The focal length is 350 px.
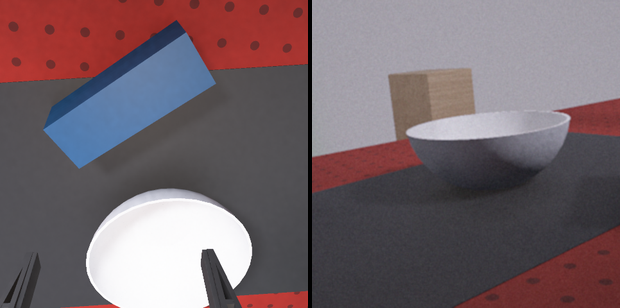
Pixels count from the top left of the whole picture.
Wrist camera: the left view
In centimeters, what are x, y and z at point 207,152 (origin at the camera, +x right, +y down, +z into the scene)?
(6.1, -0.2, 40.9)

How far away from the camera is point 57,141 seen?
0.33 meters

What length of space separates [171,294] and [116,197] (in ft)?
0.49

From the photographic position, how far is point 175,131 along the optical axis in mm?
391

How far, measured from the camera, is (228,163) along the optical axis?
1.376ft

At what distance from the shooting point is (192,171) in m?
0.42

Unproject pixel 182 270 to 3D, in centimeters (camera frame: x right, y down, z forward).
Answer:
(3.7, 15.4, 47.3)

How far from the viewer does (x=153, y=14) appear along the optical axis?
0.33m

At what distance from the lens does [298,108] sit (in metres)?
0.39

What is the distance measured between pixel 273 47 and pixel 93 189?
0.25 metres

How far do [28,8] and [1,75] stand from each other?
0.07m

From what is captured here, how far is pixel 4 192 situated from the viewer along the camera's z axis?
410 millimetres

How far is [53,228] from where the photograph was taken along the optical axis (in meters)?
0.45

